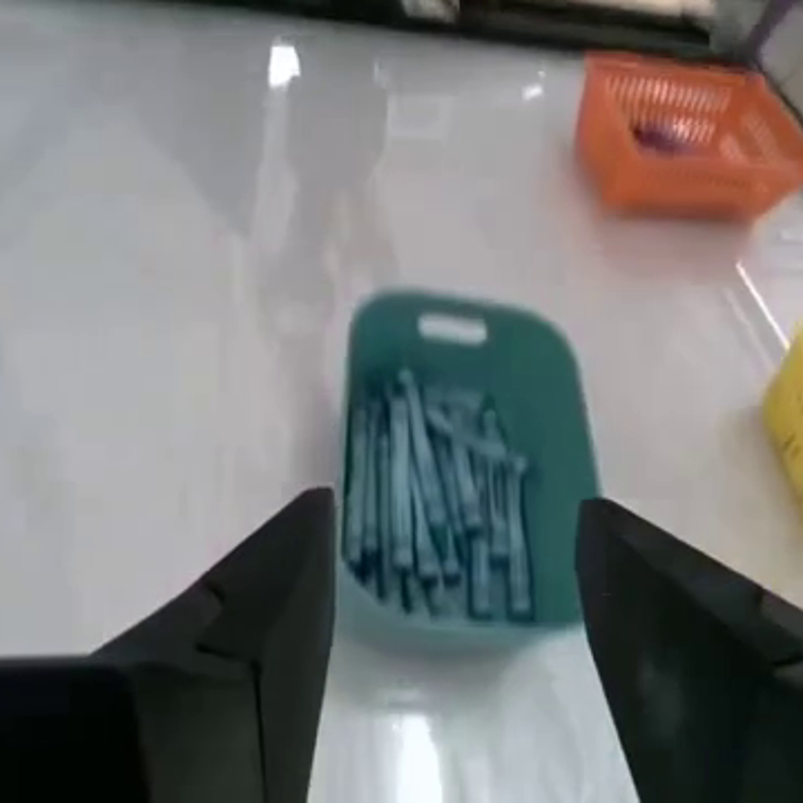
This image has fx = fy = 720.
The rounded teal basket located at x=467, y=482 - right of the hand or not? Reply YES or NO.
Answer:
YES
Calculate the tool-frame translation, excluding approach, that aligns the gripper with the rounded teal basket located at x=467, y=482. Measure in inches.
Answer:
Right 0.9 inches and down 3.8 inches.
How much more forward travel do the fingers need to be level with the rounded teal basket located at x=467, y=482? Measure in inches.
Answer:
Roughly 8.1 inches.
